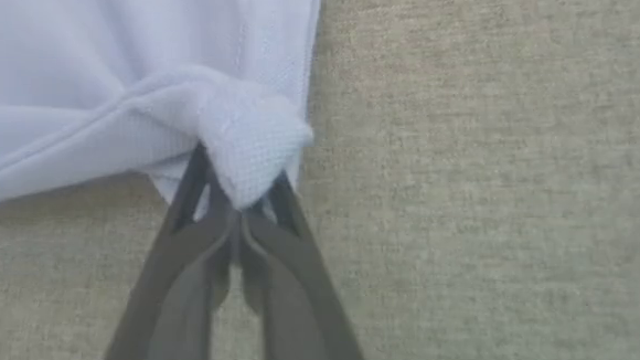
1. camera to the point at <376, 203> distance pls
around 140 mm
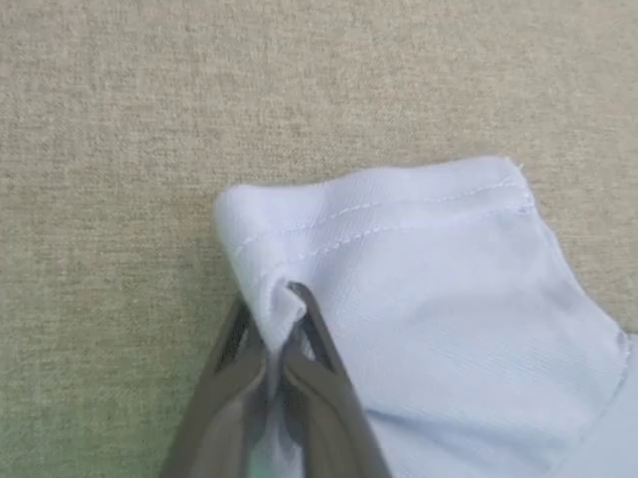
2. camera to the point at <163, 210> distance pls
around 108 mm
